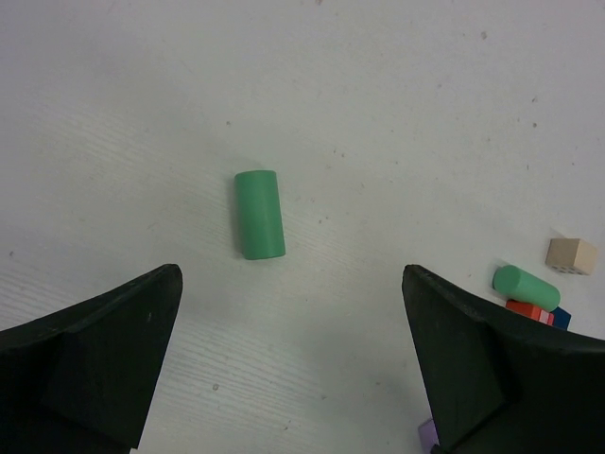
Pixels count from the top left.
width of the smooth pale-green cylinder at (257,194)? 2.9 centimetres
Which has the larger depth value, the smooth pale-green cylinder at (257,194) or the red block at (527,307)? the red block
